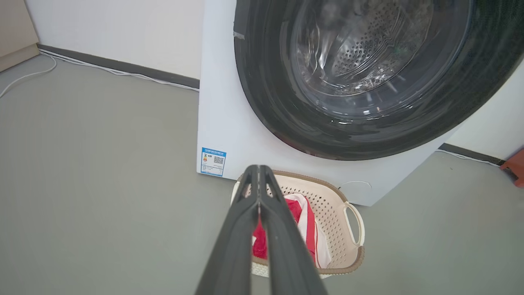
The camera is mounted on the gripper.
Query: Straight-line distance, the blue-edged label near <213, 157> to the basket near <328, 201>?
A: 7.5 centimetres B: 34.5 centimetres C: 16.1 centimetres D: 3.5 centimetres
Result: B
Query: Is the breadth of the blue-edged label near <213, 157> smaller than 20 centimetres?
A: No B: Yes
Result: B
